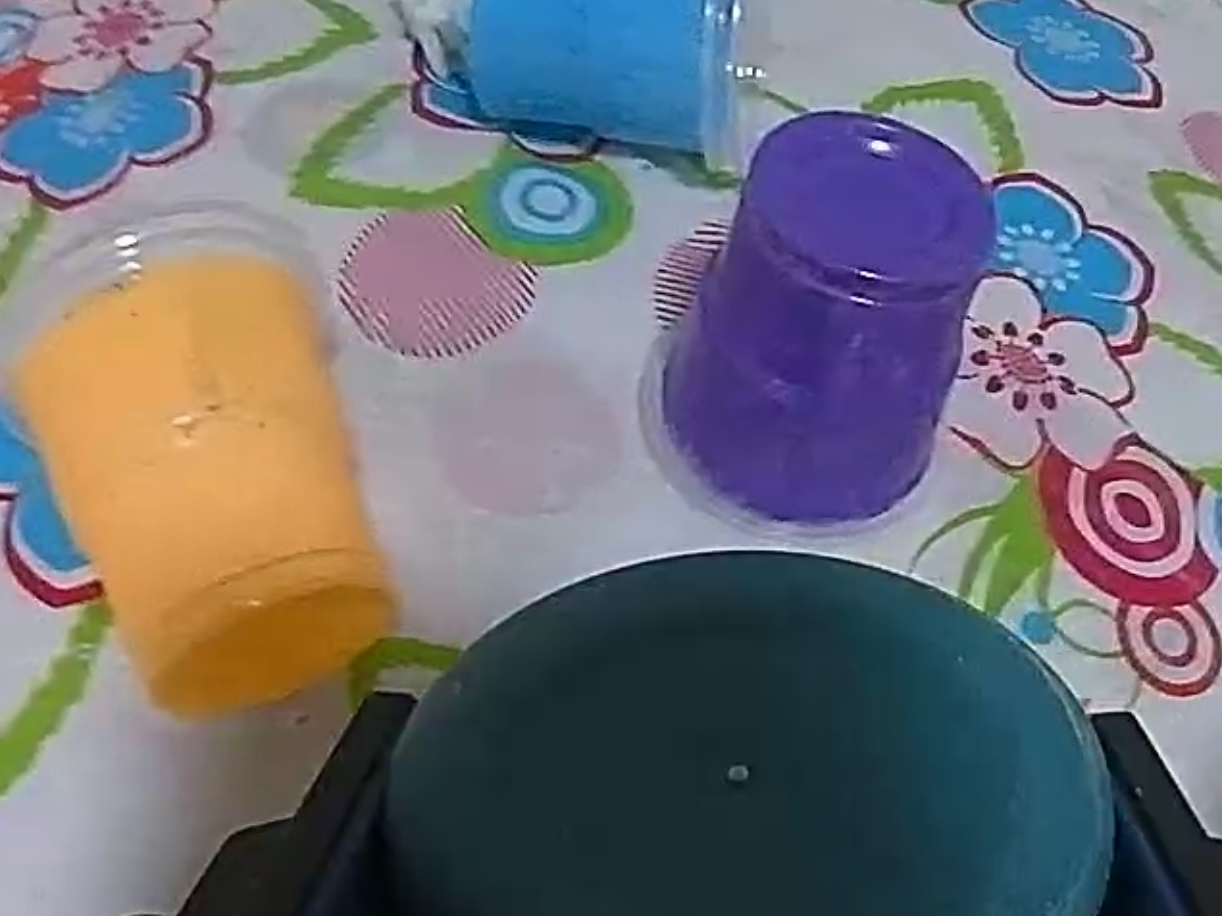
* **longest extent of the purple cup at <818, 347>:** 94 millimetres.
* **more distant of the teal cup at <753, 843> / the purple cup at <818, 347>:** The purple cup.
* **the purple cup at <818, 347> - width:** 57 millimetres.
